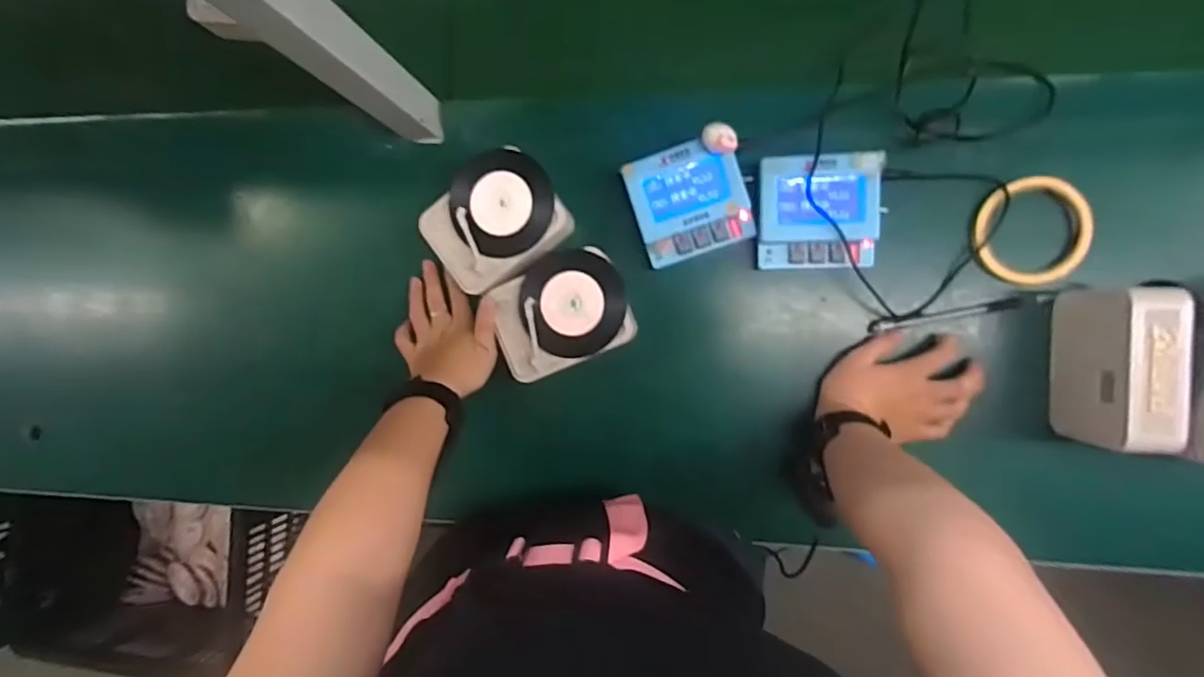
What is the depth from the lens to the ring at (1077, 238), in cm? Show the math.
Opposite edges: (970, 230), (1095, 230)
True span across the view ≈ 11.2 cm
Span in pixels = 1095 − 970 = 125 px
Focal length ≈ 590 px
Depth = focal length × true span / span in pixels = 590 × 11.2 / 125 = 52.9 cm
